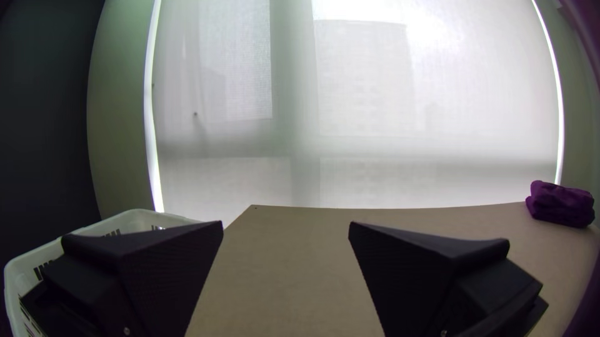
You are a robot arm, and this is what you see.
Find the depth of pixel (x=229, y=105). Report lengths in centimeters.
61.2 cm or so.
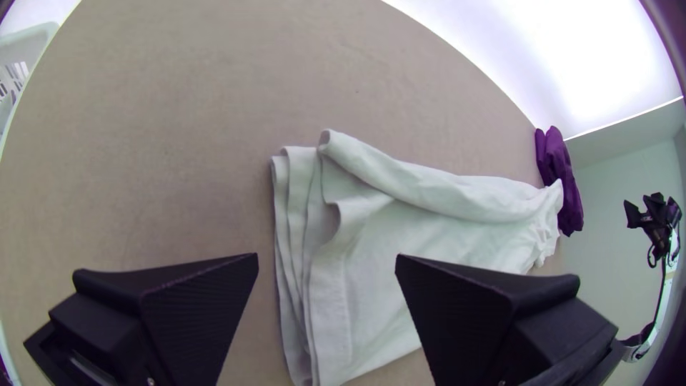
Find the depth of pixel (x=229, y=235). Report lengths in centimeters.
12.6 cm or so.
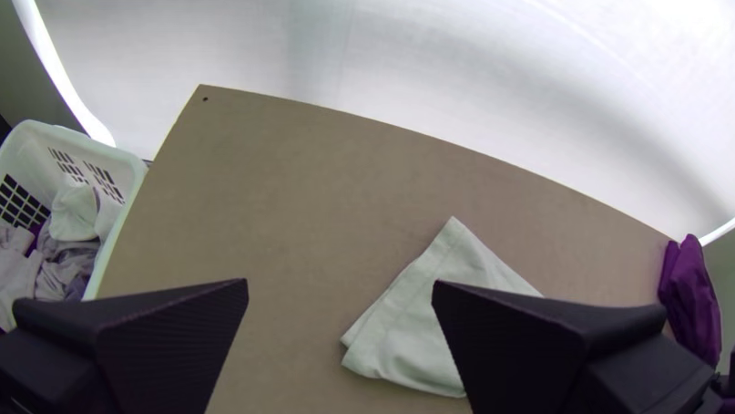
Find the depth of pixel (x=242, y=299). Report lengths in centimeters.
9.8 cm or so.
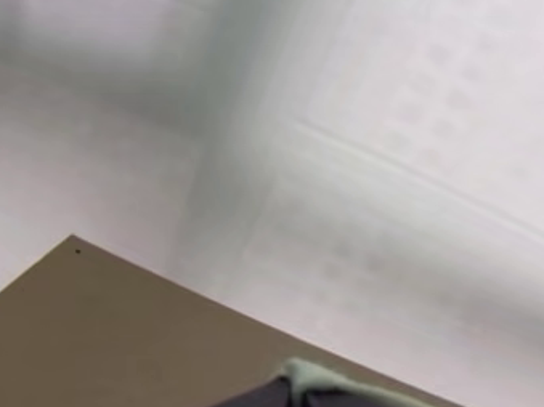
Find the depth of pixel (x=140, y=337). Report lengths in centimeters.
49.7 cm or so.
